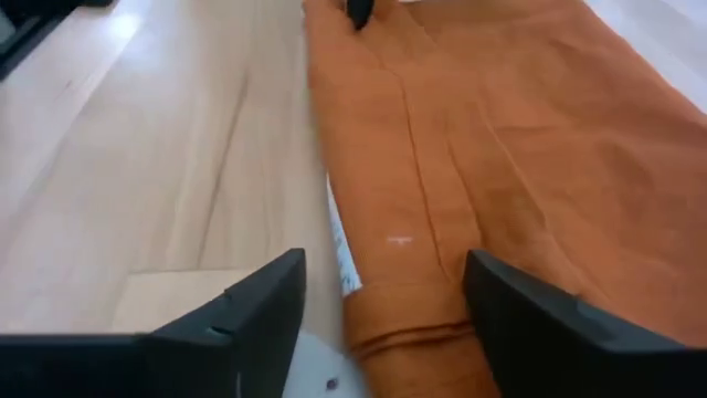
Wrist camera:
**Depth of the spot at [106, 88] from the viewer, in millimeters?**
168 millimeters

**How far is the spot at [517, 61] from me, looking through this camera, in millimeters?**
182 millimeters

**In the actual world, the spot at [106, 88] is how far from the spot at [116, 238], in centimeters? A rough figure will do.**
9 centimeters

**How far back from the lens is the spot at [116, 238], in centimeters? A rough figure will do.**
12 centimeters

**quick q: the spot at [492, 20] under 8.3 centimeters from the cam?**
no

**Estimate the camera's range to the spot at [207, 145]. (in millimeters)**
148 millimeters

